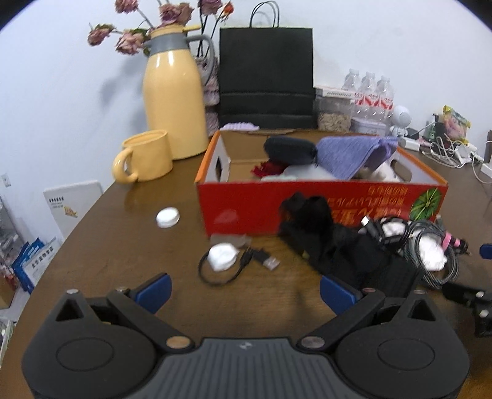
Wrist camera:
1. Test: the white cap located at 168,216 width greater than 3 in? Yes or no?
no
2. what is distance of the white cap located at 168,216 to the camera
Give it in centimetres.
Close to 28.5 cm.
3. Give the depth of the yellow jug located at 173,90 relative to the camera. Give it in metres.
Looks like 0.398 m.
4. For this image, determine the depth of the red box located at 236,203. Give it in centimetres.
That's 23.1 cm.
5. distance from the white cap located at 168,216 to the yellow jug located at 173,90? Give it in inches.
~11.4 in
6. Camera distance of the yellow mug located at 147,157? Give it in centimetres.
Somewhere near 38.0 cm.
